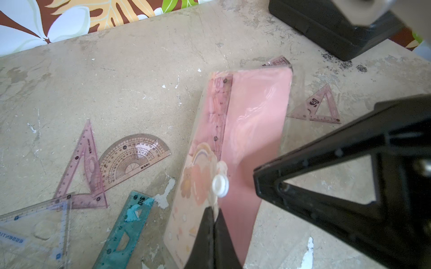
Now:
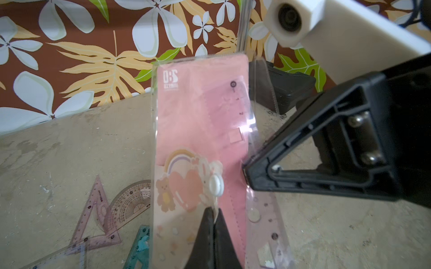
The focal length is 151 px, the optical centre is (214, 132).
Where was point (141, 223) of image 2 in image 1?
[133, 188]
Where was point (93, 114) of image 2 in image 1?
[89, 41]
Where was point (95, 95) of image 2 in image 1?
[91, 15]
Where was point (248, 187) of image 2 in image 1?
moved
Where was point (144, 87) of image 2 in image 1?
[153, 8]
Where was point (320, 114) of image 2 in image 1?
moved
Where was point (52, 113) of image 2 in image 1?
[46, 36]
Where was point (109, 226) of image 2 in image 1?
[96, 185]
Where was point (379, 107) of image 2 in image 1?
moved
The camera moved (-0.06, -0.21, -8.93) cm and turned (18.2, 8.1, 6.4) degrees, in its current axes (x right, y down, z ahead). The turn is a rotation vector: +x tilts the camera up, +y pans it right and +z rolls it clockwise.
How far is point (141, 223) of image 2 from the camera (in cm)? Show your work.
Same point in image 1: (133, 188)
Lens distortion: small, but non-square pixels can throw off triangulation
Depth ≈ 22.5 cm
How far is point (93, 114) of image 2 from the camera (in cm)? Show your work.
Same point in image 1: (89, 41)
Lens distortion: small, but non-square pixels can throw off triangulation
Depth ≈ 40.9 cm
